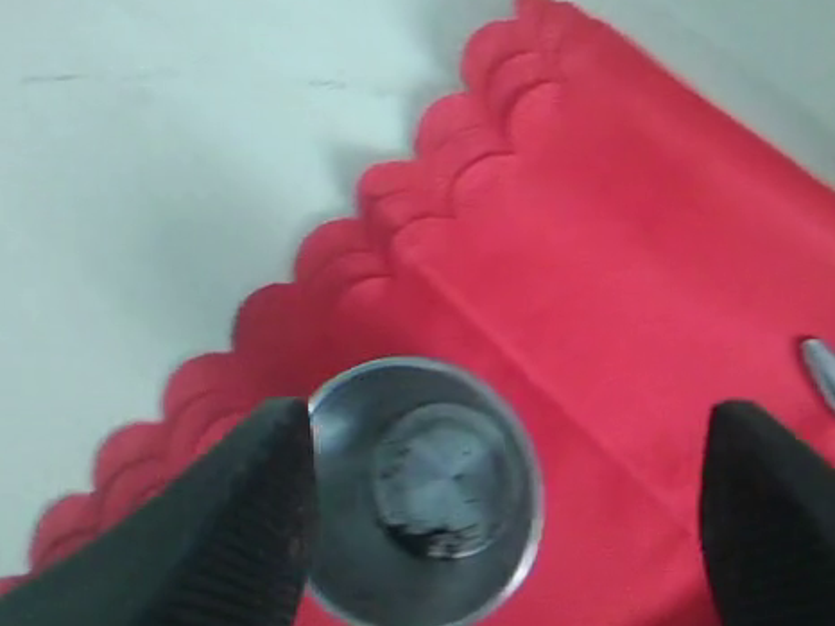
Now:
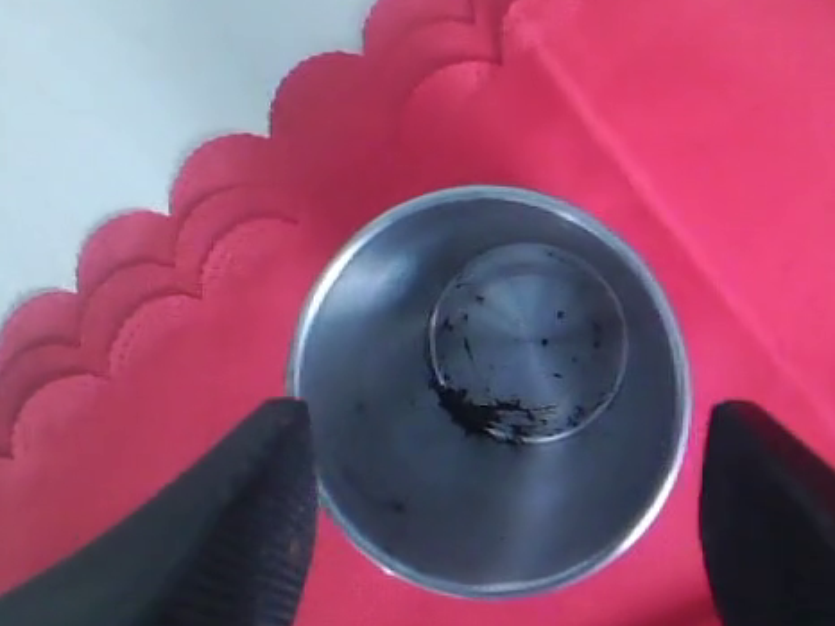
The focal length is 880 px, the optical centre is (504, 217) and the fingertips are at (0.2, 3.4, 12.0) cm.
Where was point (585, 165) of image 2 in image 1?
[465, 342]
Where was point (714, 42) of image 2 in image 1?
[539, 245]
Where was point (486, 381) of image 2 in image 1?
[420, 514]
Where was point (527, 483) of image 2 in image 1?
[457, 577]
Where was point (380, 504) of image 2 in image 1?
[351, 595]
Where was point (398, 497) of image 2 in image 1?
[363, 591]
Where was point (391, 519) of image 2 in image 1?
[359, 603]
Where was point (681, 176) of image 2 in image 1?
[533, 339]
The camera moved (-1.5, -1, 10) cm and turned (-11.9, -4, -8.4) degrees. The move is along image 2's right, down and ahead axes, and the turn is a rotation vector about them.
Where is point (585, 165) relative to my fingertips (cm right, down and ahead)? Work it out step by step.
Same point in image 1: (465, 342)
Lens distortion: small
Corrected for the turn = (465, 342) rotated by (11.9, 4, 8.4) degrees = (522, 156)
Disparity in x = 522 - 585 = -63 px
Pixels from centre = 522 - 504 = 18 px
Depth = (focal length * move right - pixels from centre * move ahead) / disparity = (880 * (-1.5) - 18 * 10) / (-63) = (-1320 - 180) / (-63) = -1500 / (-63) = 23.8 cm
Right of the camera = (x - centre x) * depth / focal length = (585 - 504) * 23.8 / 880 = 2.2 cm
Down from the camera = (y - centre y) * depth / focal length = (165 - 217) * 23.8 / 880 = -1.4 cm
Offset = (right, down, depth) - fingertips = (2.2, -1.4, 23.8) - (0.2, 3.4, 12.0) = (2.0, -4.8, 11.8) cm
Between the fingers? no
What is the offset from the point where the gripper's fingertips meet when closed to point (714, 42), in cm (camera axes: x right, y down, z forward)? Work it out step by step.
Same point in image 1: (539, 245)
Lens distortion: small
Corrected for the turn = (539, 245) rotated by (11.9, 4, 8.4) degrees = (611, 70)
Disparity in x = 611 - 714 = -103 px
Pixels from centre = 611 - 504 = 107 px
Depth = (focal length * move right - pixels from centre * move ahead) / disparity = (880 * (-1.5) - 107 * 10) / (-103) = (-1320 - 1070) / (-103) = -2390 / (-103) = 23.2 cm
Right of the camera = (x - centre x) * depth / focal length = (714 - 504) * 23.2 / 880 = 5.5 cm
Down from the camera = (y - centre y) * depth / focal length = (42 - 217) * 23.2 / 880 = -4.6 cm
Offset = (right, down, depth) - fingertips = (5.5, -4.6, 23.2) - (0.2, 3.4, 12.0) = (5.3, -8.0, 11.2) cm
Between the fingers? no
